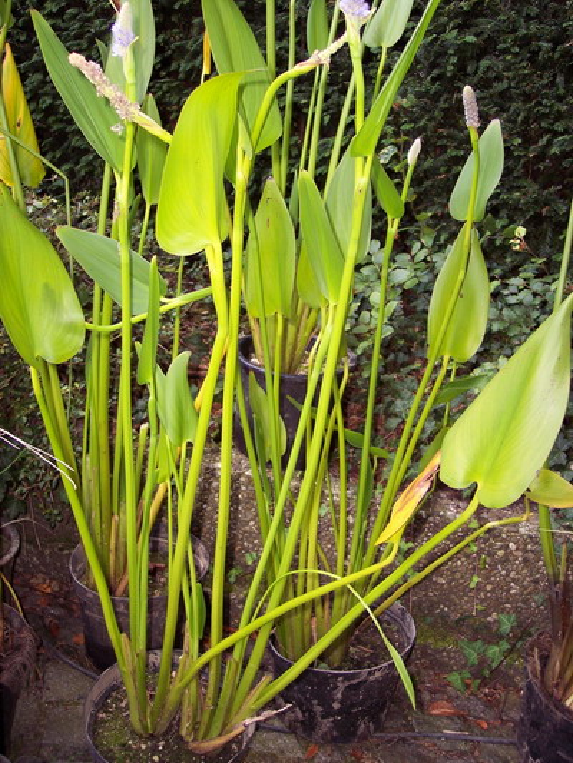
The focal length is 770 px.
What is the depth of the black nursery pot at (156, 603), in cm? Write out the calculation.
Endpoints: (69, 571), (208, 571)
Physical size ~ 23.4 cm
Size in pixels = 208 - 69 = 139 px
Distance = focal length * physical size / size in pixels = 770 * 23.4 / 139 = 129.6 cm
